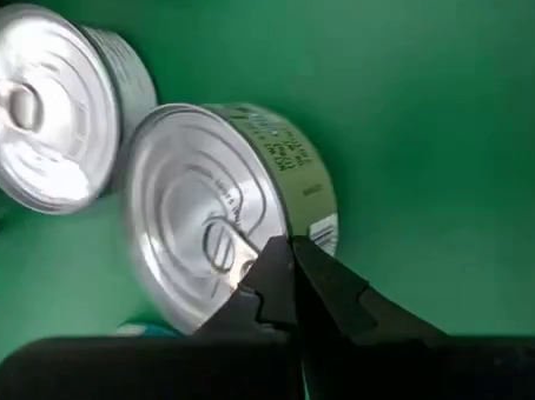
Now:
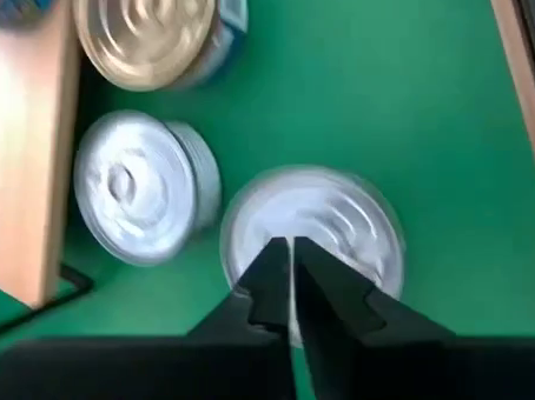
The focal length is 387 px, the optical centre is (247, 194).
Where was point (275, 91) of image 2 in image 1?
[234, 0]
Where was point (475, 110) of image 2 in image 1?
[488, 50]
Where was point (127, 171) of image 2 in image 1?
[34, 91]
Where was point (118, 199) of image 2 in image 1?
[21, 128]
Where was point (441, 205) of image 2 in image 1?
[426, 168]
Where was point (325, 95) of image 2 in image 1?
[299, 13]
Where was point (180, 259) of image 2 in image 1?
[105, 208]
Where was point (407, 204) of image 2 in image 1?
[385, 163]
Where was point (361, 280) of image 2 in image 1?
on the gripper
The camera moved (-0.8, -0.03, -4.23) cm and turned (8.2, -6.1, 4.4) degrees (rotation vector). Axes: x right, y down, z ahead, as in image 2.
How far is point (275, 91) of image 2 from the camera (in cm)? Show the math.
In image 1: (234, 0)
Lens distortion: small
Without the rotation = (234, 0) rotated by (-8.2, 6.1, -4.4) degrees = (263, 65)
Disparity in y = 65 - 91 = -26 px
Pixels from centre = 65 - 194 = -129 px
Depth = (focal length · move down - pixels from centre · move ahead) / disparity = (387 · (-0.03) - (-129) · (-4.23)) / (-26) = (-11.61 - 545.67) / (-26) = -557.28 / (-26) = 21.4 cm
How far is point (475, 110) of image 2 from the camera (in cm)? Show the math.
In image 1: (488, 50)
Lens distortion: small
Without the rotation = (488, 50) rotated by (-8.2, 6.1, -4.4) degrees = (526, 82)
Disparity in x = 526 - 475 = 51 px
Pixels from centre = 526 - 247 = 279 px
Depth = (focal length · move right - pixels from centre · move ahead) / disparity = (387 · (-0.8) - 279 · (-4.23)) / 51 = (-309.6 - (-1180.17)) / 51 = 870.57 / 51 = 17.1 cm
